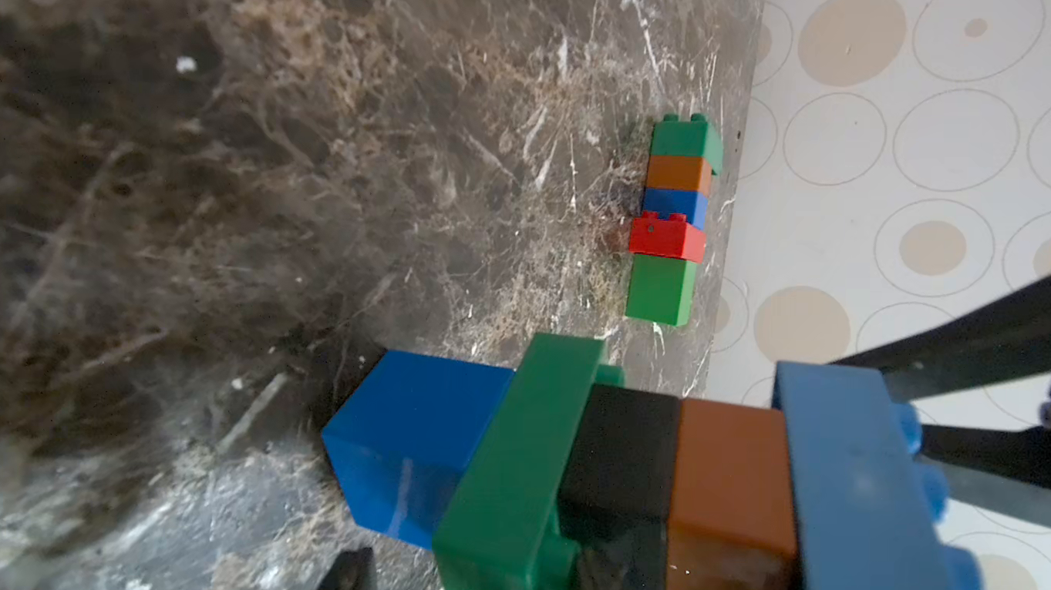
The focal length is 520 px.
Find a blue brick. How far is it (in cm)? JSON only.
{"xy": [400, 436], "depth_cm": 12.1}
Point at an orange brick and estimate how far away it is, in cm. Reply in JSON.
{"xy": [734, 542], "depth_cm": 8.6}
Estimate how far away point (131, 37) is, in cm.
8.3
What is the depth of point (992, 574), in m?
0.580
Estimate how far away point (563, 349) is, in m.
0.133
